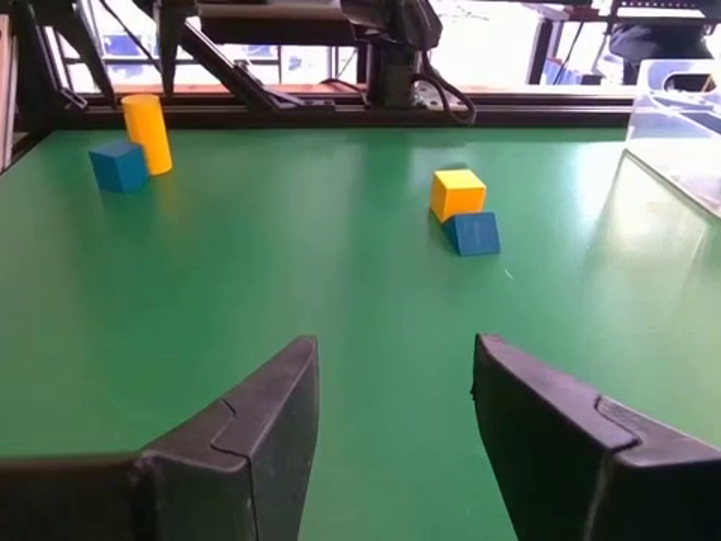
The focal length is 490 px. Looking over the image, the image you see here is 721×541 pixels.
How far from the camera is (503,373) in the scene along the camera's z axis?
8.5 cm

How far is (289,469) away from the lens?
0.076 meters

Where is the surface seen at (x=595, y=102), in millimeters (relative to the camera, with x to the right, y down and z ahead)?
(278, -198, 576)

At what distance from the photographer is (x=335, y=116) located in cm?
51.4

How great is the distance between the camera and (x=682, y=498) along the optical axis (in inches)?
1.83

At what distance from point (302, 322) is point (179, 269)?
93 mm

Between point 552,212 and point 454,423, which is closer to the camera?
point 454,423

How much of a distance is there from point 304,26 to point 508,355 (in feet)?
2.751

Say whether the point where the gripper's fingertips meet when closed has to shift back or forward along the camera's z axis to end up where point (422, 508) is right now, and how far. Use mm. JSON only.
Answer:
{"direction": "forward", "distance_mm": 73}

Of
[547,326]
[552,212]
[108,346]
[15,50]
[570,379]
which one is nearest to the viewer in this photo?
[570,379]

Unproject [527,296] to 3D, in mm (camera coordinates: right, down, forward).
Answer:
(100, 16, 292)

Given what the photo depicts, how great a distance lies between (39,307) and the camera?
26.5 centimetres

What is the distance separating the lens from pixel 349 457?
0.198 meters

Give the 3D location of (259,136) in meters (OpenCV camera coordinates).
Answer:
(-0.103, -0.137, 0.492)

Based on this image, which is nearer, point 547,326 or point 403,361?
point 403,361

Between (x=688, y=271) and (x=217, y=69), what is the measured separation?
0.435 metres

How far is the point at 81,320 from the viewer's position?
0.846 feet

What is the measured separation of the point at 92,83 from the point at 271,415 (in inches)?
21.45

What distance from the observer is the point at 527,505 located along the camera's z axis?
0.258 ft

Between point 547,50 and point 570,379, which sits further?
point 547,50

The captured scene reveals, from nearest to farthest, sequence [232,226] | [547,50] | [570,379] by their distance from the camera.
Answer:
[570,379] → [232,226] → [547,50]

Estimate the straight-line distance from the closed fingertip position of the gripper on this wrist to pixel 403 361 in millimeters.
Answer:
138

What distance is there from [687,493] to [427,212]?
33.4 cm

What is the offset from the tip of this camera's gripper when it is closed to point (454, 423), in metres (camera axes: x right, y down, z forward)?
(0.032, 0.049, 0.105)

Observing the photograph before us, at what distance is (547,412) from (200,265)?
267 mm

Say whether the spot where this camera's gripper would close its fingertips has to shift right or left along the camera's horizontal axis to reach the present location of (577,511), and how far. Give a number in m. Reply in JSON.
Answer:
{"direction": "right", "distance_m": 0.020}

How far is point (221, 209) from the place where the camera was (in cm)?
36.3
